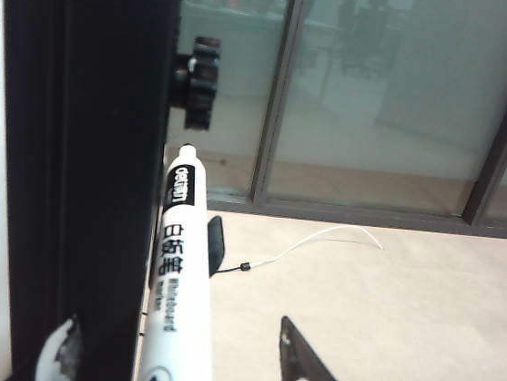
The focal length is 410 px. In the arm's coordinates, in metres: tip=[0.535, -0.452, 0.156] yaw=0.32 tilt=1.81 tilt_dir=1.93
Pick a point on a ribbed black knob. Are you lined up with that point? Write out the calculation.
Ribbed black knob: pixel (197, 81)
Spot straight below the gripper: (182, 322)
Offset right in the picture ≈ -0.005 m (as if seen from straight overhead; perspective puts the point's pixel right of the landing spot)
Offset up in the picture ≈ 0.011 m
Picture right, in the arm's axes = (cos(yaw), sin(yaw)) = (cos(0.32), sin(0.32)) = (0.949, 0.315)
Picture up, in the arm's axes = (-sin(yaw), cos(yaw)) = (-0.315, 0.949)
Move = offset right × picture right + offset up × picture up = -0.005 × (0.949, 0.315) + 0.011 × (-0.315, 0.949) = (-0.008, 0.009) m
New position = tip + move = (0.535, -0.452) + (-0.008, 0.009) = (0.527, -0.443) m
Length of the move = √((-0.008)² + 0.009²) = 0.012 m
Lined up (within 0.02 m)? 0.012 < 0.02, so yes
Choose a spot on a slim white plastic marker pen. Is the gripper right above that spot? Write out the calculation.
Slim white plastic marker pen: pixel (181, 262)
Spot straight below the gripper: (182, 322)
Offset right in the picture ≈ -0.002 m
Offset up in the picture ≈ 0.009 m
Picture right, in the arm's axes = (cos(yaw), sin(yaw)) = (cos(0.32), sin(0.32)) = (0.949, 0.315)
Picture up, in the arm's axes = (-sin(yaw), cos(yaw)) = (-0.315, 0.949)
Move = offset right × picture right + offset up × picture up = -0.002 × (0.949, 0.315) + 0.009 × (-0.315, 0.949) = (-0.005, 0.008) m
New position = tip + move = (0.535, -0.452) + (-0.005, 0.008) = (0.530, -0.444) m
Length of the move = √((-0.005)² + 0.008²) = 0.009 m
Lined up (within 0.02 m)? 0.009 < 0.02, so yes
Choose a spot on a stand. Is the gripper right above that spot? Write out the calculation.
Stand: pixel (93, 163)
Spot straight below the gripper: (182, 322)
Offset right in the picture ≈ -0.025 m
Offset up in the picture ≈ 0.005 m
Picture right, in the arm's axes = (cos(yaw), sin(yaw)) = (cos(0.32), sin(0.32)) = (0.949, 0.315)
Picture up, in the arm's axes = (-sin(yaw), cos(yaw)) = (-0.315, 0.949)
Move = offset right × picture right + offset up × picture up = -0.025 × (0.949, 0.315) + 0.005 × (-0.315, 0.949) = (-0.025, -0.003) m
New position = tip + move = (0.535, -0.452) + (-0.025, -0.003) = (0.510, -0.455) m
Length of the move = √((-0.025)² + (-0.003)²) = 0.025 m
Lined up (within 0.02 m)? 0.025 ≥ 0.02, so no
